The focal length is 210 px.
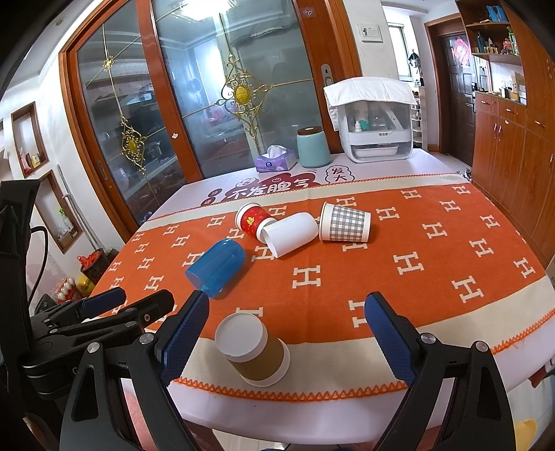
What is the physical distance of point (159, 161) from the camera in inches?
41.07

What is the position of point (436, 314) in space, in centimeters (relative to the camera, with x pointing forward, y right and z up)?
(23.1, 21.0, -10.7)

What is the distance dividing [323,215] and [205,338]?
0.283 meters

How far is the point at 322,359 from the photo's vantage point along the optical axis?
0.234 m

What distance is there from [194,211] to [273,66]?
0.658 metres

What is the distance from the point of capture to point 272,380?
0.223 metres

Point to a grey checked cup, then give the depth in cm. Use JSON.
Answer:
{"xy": [343, 222], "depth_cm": 35.7}

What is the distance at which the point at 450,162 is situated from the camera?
2.254 meters

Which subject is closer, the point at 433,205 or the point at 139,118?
the point at 433,205

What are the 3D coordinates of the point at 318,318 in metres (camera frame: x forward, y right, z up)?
(0.285, 0.044, -0.113)

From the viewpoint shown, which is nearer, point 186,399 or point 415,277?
point 186,399

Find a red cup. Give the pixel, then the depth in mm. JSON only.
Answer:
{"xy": [252, 220], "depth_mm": 426}

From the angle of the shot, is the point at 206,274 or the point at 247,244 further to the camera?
the point at 247,244

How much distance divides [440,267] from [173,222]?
2.435 feet

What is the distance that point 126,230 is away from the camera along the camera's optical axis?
47.50 inches

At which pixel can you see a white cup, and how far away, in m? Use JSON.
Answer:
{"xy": [289, 234], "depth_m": 0.377}

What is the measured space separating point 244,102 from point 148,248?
0.674m

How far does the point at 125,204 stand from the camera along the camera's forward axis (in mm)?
1124

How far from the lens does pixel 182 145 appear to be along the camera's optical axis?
85.4cm

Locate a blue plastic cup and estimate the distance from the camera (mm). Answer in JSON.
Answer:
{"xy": [217, 269], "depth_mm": 344}

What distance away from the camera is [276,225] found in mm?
386
